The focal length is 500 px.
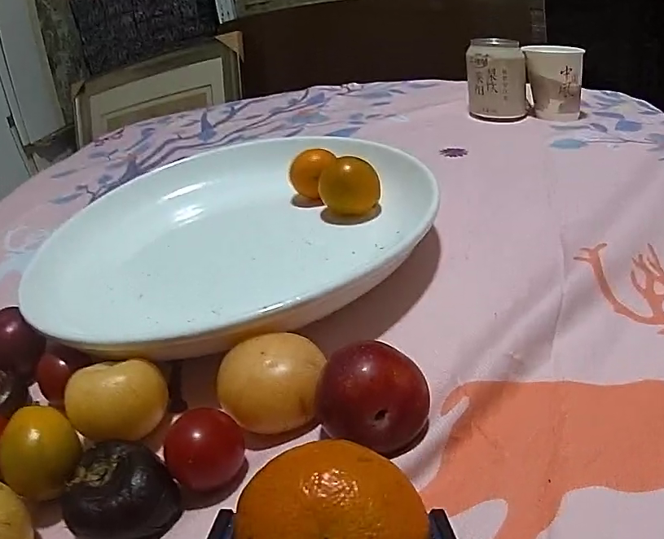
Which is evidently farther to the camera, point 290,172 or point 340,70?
point 340,70

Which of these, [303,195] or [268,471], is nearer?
[268,471]

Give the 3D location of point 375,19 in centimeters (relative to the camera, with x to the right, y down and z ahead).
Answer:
(11.9, -72.6, 130.5)

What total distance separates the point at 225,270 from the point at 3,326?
13.0cm

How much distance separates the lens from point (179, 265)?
0.299 m

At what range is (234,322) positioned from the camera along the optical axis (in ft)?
0.615

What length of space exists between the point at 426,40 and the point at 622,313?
1278mm

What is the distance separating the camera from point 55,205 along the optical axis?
0.501 m

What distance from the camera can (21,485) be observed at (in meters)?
0.149

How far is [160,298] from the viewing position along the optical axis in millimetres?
268

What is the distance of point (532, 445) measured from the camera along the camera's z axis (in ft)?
0.519

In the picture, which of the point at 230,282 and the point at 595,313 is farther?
the point at 230,282

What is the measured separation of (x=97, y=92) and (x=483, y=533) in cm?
177.7

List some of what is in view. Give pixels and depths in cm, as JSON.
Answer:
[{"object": "can", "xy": [496, 78], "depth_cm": 49.2}, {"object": "paper cup", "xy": [557, 82], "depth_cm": 48.5}]

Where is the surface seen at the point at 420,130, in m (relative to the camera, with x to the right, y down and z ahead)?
(0.089, -0.146, 0.500)

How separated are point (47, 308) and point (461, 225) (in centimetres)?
24.9

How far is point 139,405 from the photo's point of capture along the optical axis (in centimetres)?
17.6

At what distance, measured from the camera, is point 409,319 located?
0.230m
